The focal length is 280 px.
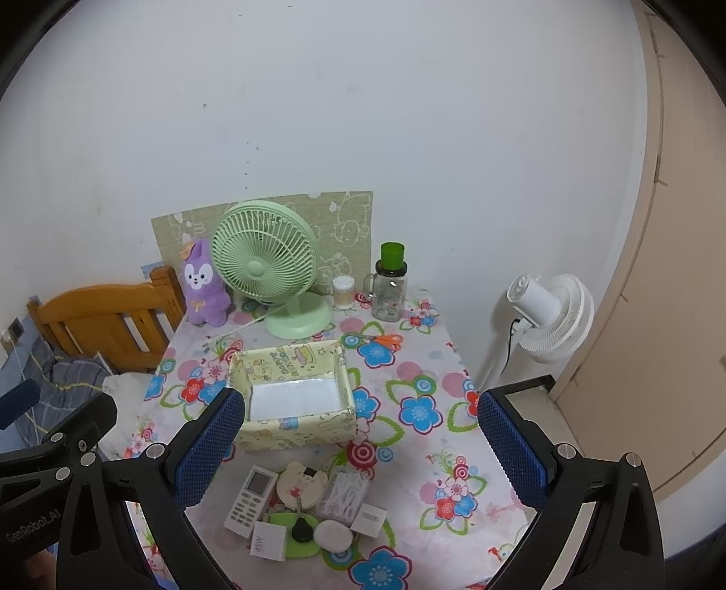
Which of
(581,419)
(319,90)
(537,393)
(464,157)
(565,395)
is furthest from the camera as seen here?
(537,393)

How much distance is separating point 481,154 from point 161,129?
80.3 centimetres

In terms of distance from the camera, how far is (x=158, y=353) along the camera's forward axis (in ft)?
2.62

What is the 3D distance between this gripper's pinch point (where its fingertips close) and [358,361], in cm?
45.8

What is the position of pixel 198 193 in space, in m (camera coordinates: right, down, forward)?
(-0.402, -0.290, 0.560)

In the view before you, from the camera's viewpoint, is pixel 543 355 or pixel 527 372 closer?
pixel 543 355

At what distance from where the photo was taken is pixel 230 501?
0.33 metres

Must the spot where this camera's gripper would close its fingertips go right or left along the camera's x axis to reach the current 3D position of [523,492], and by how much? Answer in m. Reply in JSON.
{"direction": "right", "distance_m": 0.049}

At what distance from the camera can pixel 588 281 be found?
89.4 centimetres

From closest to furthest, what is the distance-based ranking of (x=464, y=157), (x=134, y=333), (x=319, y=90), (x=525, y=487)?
1. (x=525, y=487)
2. (x=319, y=90)
3. (x=464, y=157)
4. (x=134, y=333)

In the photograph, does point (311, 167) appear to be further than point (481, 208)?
No

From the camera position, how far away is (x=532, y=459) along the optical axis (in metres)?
0.06

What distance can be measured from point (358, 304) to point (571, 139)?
0.84 metres

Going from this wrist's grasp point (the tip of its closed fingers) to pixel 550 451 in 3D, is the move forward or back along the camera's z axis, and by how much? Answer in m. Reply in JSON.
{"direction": "back", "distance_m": 0.067}

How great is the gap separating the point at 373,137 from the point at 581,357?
52.00 inches

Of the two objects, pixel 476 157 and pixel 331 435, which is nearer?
pixel 331 435

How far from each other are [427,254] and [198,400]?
2.215ft

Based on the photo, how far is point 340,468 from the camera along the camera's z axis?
378mm

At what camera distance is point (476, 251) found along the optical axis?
0.76 m

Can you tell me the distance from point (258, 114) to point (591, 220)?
1.10m

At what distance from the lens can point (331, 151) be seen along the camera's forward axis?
558 mm

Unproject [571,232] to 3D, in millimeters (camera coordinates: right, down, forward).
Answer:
(740, -276, 746)

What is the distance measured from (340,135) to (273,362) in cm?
50.1

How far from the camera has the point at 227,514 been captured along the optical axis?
1.015ft

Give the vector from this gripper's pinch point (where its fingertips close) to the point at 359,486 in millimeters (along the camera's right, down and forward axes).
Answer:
(-3, 223, 227)

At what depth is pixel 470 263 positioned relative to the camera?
2.570 ft

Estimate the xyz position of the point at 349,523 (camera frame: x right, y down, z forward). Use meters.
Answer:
(-0.017, 0.301, 0.312)
